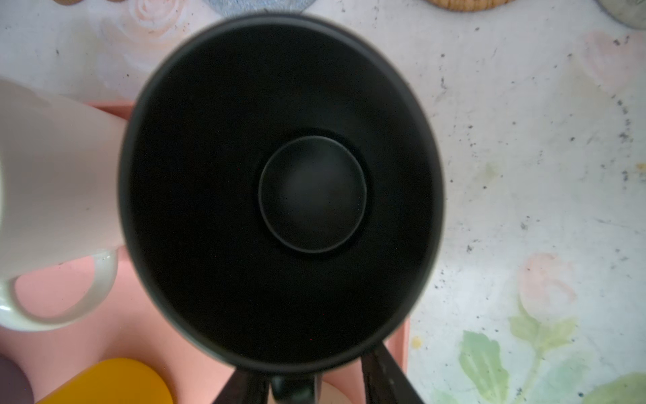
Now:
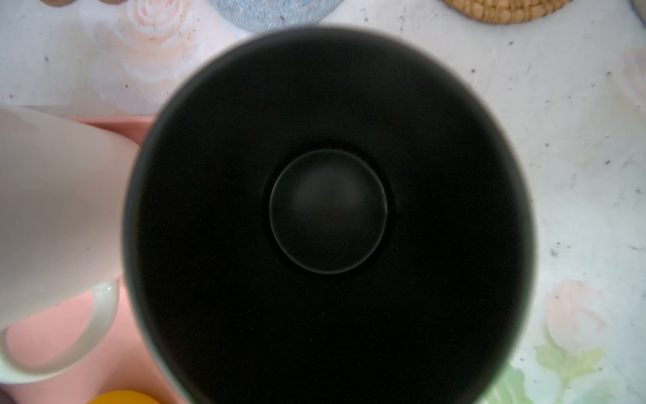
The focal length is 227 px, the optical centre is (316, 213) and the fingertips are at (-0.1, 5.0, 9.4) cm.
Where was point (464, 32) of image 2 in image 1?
[434, 20]
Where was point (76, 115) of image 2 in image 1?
[82, 102]
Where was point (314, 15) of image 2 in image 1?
[295, 7]
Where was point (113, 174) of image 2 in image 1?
[110, 147]
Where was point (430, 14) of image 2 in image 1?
[401, 4]
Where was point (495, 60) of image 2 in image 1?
[463, 45]
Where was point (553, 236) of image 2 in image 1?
[522, 210]
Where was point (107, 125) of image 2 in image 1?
[108, 108]
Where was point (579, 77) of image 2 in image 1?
[542, 59]
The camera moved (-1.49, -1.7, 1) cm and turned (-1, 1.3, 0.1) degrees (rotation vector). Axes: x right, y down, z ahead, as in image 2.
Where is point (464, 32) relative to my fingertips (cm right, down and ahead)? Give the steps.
Same point in image 1: (434, 20)
Lens distortion: small
Corrected for the turn = (434, 20) rotated by (1, -1.3, -0.1) degrees = (429, 15)
Parallax in x = 429 − 464 = -35 px
Pixels from centre = 429 − 316 = 113 px
Depth = (focal length × move right − pixels from centre × move ahead) ÷ parallax = (227 × (-1.49) − 113 × 1) ÷ (-35) = (-338.23 − 113) ÷ (-35) = -451.23 ÷ (-35) = 12.9 cm
Right of the camera ≈ 8.4 cm
Down from the camera ≈ -9.7 cm
From the fingertips = (right, down, depth) − fingertips = (8.4, -9.7, 12.9) − (-0.1, 5.0, 9.4) = (8.5, -14.7, 3.5) cm
If I closed now, would that point be between the fingertips? no
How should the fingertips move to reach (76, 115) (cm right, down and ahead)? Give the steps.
Same point in image 1: (82, 102)
Lens distortion: small, but non-square pixels can throw off triangulation
Estimated depth ≈ 14.7 cm
Right of the camera ≈ -15.6 cm
Down from the camera ≈ -6.0 cm
From the fingertips = (right, down, depth) − fingertips = (-15.6, -6.0, 14.7) − (-0.1, 5.0, 9.4) = (-15.5, -11.0, 5.3) cm
If I closed now, would that point be between the fingertips? no
